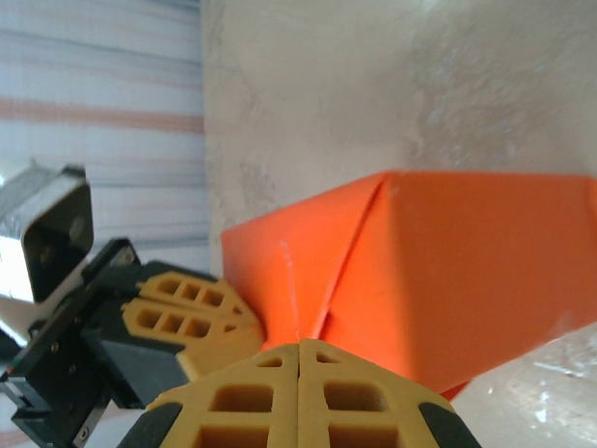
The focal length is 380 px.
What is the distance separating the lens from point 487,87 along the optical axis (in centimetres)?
24.0

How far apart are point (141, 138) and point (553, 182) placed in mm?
668

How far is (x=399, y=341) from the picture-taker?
0.366 ft

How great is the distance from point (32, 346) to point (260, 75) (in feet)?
1.396

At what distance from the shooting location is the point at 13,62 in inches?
22.82

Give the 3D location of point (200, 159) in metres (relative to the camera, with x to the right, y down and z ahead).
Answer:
(-0.193, -0.127, 0.744)

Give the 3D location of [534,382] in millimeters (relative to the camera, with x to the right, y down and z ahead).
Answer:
(142, 96, 226)

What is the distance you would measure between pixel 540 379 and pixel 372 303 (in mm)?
173

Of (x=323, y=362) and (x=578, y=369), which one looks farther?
(x=578, y=369)

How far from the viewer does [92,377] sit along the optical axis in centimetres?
17.9

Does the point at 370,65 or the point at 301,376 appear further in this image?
the point at 370,65

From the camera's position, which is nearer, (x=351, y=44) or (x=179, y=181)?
(x=351, y=44)

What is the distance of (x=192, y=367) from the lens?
0.163m

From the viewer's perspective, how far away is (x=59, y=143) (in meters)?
0.620

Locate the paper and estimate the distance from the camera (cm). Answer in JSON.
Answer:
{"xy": [456, 273], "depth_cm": 12.5}

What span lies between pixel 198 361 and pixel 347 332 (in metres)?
0.072

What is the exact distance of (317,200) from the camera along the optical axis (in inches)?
5.70

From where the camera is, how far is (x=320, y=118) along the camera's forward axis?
39.5 cm
